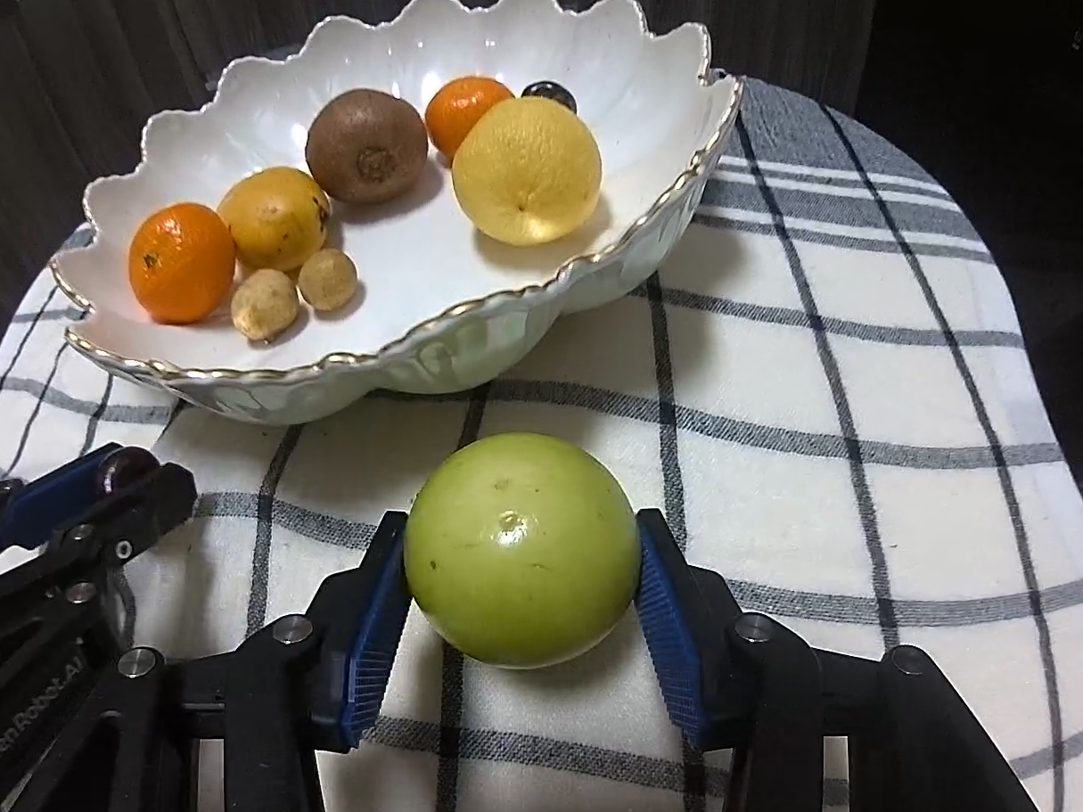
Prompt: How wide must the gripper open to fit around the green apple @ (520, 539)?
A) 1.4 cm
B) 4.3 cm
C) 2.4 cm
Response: B

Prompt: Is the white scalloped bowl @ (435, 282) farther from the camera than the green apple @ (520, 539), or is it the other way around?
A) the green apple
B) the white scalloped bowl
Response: B

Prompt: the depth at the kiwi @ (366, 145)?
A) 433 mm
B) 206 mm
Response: B

